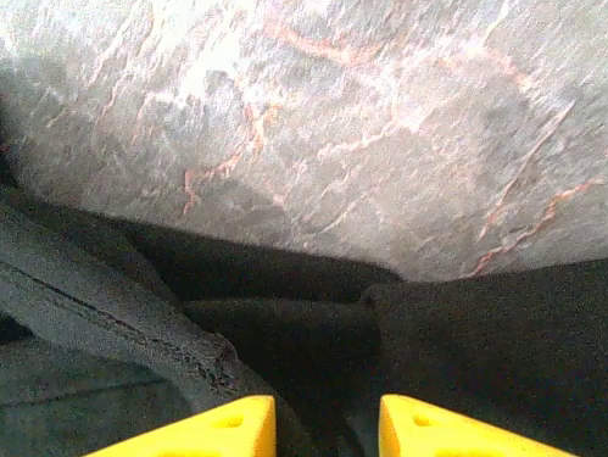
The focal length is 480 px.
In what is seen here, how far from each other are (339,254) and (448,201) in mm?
33

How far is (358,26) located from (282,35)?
0.022 m

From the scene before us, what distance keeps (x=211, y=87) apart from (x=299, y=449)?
10.1 centimetres

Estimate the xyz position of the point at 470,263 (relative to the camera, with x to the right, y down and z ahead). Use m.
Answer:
(0.042, 0.009, 0.116)

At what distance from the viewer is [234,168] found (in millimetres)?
142

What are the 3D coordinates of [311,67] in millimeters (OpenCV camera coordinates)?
(2, -42, 126)

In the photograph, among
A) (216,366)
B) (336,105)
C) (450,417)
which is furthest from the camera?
(336,105)

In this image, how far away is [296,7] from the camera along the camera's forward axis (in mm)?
126

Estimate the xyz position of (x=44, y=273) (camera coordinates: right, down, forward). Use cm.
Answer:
(-5.8, 1.0, 10.9)

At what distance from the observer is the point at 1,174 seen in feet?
0.612

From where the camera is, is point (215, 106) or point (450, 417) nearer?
point (450, 417)

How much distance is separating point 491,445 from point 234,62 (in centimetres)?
11.4

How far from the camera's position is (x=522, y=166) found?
10.8cm

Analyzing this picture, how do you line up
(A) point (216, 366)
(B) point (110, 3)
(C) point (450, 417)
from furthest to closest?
1. (B) point (110, 3)
2. (A) point (216, 366)
3. (C) point (450, 417)

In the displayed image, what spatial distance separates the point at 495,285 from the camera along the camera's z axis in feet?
0.349

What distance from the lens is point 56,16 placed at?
163 millimetres

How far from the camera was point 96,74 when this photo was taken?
0.160 metres

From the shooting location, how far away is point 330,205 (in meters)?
0.131

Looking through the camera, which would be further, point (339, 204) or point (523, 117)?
point (339, 204)

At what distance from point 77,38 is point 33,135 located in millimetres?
41

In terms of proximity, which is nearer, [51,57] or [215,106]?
[215,106]

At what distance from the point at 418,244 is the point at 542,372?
0.135 feet

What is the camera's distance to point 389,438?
3.15 inches
